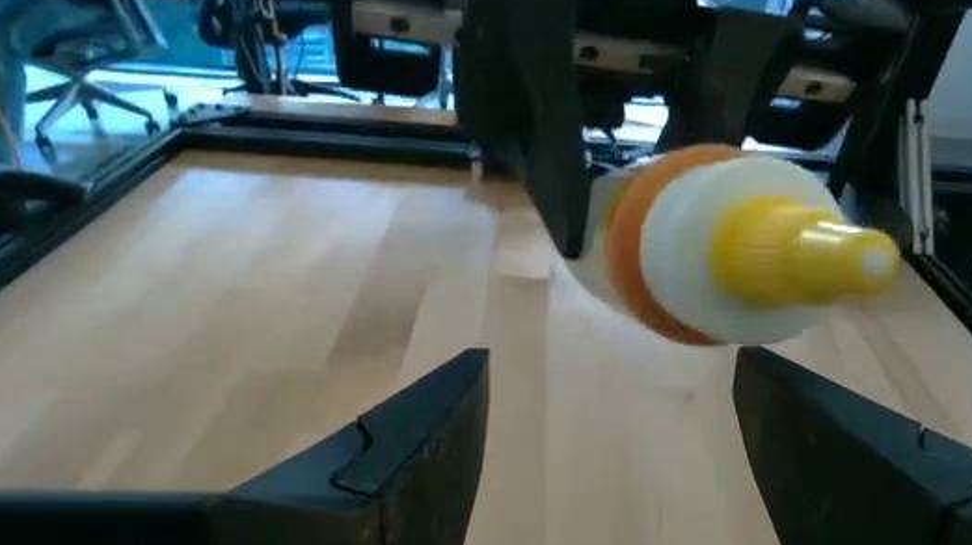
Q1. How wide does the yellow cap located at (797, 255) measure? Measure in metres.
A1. 0.012 m

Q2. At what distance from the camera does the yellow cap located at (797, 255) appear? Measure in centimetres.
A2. 6.9 cm

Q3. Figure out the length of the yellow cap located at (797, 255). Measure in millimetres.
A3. 23 mm

